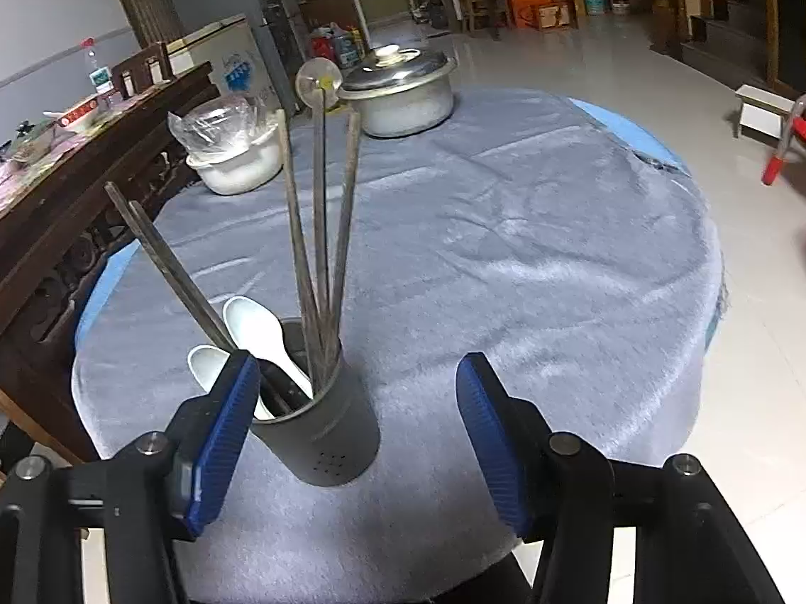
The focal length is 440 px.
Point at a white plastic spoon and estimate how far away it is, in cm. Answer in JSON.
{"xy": [257, 331], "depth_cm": 26.9}
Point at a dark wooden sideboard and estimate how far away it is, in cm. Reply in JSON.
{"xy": [17, 293], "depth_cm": 47.0}
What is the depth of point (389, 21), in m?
4.719
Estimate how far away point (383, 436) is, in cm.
29.8
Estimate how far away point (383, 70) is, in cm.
68.9
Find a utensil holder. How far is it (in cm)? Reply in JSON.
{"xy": [328, 443], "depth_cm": 24.4}
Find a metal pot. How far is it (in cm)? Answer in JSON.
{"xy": [399, 91], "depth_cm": 65.4}
